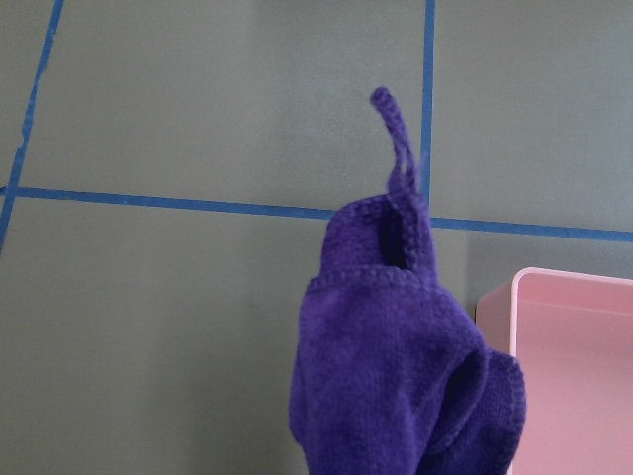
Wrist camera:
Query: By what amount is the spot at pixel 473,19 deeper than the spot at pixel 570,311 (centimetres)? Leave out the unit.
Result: 7
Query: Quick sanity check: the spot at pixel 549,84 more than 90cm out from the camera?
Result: No.
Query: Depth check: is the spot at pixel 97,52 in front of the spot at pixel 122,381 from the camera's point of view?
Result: No.
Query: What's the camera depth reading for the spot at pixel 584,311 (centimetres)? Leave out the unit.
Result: 42
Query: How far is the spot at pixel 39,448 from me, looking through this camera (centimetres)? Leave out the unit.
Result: 40
